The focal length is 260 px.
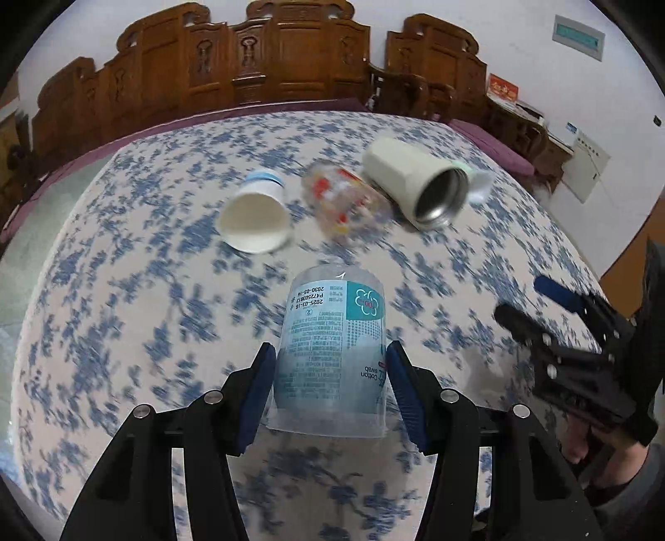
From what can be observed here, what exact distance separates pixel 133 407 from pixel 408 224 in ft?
1.158

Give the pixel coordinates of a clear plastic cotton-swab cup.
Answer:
(333, 354)

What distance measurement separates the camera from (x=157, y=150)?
416 mm

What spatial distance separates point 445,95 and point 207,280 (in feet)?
3.139

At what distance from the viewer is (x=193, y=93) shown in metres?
0.838

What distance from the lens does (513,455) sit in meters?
0.045

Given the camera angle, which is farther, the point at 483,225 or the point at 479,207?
the point at 479,207

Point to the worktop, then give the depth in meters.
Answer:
(125, 291), 0.208 meters

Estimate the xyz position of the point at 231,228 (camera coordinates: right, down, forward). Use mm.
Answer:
(-98, -53, 233)

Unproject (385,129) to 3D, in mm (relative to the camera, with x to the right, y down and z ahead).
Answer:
(128, -369, 526)

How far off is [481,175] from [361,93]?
1.073m

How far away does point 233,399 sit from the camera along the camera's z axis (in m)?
0.074

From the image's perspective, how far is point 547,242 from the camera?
0.337 meters

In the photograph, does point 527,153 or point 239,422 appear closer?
point 239,422

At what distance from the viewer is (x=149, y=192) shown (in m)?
0.315

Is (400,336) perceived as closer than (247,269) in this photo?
Yes

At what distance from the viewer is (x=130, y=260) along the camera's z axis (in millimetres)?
234

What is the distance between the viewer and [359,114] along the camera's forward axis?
583mm

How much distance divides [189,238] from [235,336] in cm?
14.2
